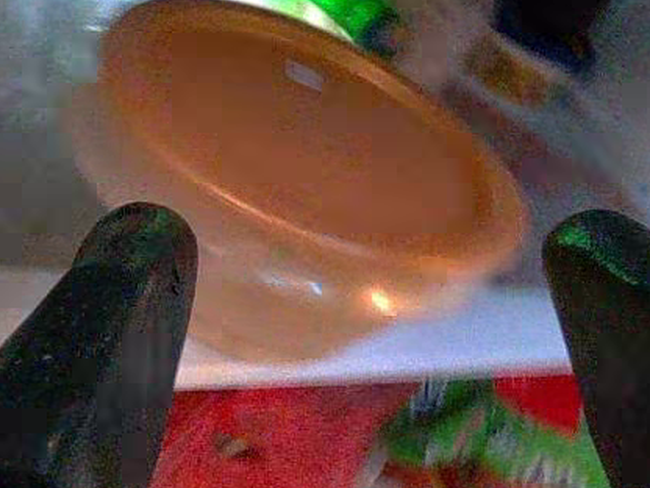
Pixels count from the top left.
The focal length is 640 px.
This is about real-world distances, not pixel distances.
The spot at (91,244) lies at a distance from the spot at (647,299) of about 70 mm.
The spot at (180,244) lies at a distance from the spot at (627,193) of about 397 mm.
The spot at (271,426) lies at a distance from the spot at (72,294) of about 223 mm.
